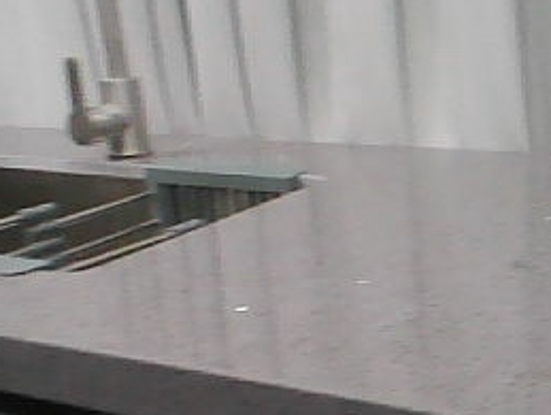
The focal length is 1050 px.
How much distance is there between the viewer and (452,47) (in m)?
1.165

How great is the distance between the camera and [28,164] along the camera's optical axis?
1325 millimetres

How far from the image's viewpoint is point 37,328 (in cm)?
72.7

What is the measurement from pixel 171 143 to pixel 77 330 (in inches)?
26.73

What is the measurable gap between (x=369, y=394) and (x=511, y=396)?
7.6 centimetres

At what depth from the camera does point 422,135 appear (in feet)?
3.992

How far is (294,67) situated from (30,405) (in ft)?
2.192

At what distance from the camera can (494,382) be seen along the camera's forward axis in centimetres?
54.9

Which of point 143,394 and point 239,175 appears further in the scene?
point 239,175

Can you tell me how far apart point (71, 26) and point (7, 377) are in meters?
0.885

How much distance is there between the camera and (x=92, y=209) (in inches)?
48.90

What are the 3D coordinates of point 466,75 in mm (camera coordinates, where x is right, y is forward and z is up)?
(213, 1161, 148)

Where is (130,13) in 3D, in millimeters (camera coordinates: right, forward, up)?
(-187, 1420, 254)

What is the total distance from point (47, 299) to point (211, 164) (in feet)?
1.447

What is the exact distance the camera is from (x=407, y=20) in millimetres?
1196

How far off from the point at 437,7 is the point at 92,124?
435 millimetres

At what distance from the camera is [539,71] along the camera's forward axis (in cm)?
112.2

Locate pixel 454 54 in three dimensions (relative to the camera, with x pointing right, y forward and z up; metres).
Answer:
(0.200, 1.166, 0.172)

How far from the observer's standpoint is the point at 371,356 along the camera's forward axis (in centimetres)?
60.5
